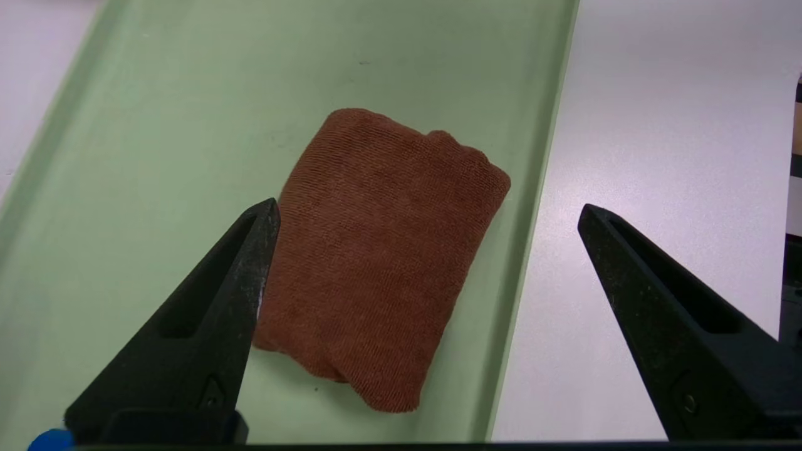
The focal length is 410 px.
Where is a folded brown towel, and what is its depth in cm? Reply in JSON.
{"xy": [382, 262], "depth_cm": 16.1}
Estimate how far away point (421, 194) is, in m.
0.17
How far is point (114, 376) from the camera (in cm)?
6.4
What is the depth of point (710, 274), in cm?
21.4
